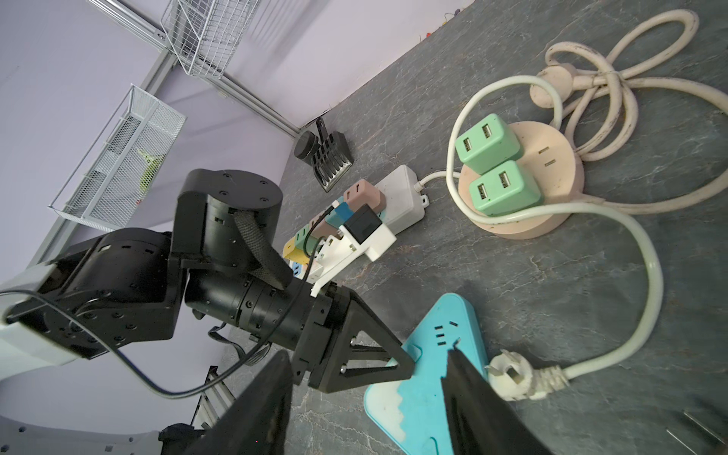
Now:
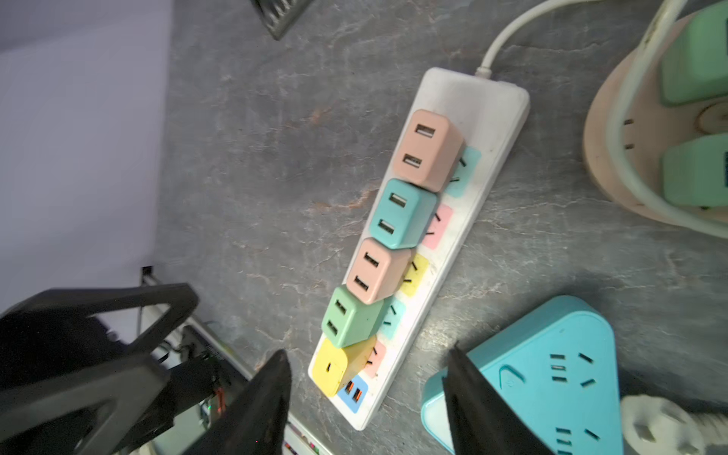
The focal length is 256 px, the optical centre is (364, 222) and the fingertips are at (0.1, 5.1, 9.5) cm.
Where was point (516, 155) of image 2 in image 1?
[443, 221]
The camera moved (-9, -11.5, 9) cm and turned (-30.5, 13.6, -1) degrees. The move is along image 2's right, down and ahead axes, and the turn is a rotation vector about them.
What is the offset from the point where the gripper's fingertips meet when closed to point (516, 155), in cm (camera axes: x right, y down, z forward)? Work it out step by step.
Same point in image 1: (443, 221)
Lens distortion: small
With the camera's turn undone = (443, 221) rotated by (30.5, -13.6, 1) degrees = (387, 74)
Parallax in x = 387 − 516 = -129 px
Pixels from centre = 387 − 364 = 23 px
Depth = (focal length × move right − pixels from centre × move ahead) / parallax = (256 × (-9) − 23 × 9) / (-129) = (-2304 − 207) / (-129) = -2511 / (-129) = 19.5 cm
Right of the camera ≈ 11.6 cm
Down from the camera ≈ -4.8 cm
From the fingertips = (right, down, depth) − fingertips = (11.6, -4.8, 19.5) − (0.1, 5.1, 9.5) = (11.5, -9.9, 10.0) cm
Is that point where the fingertips would close? no
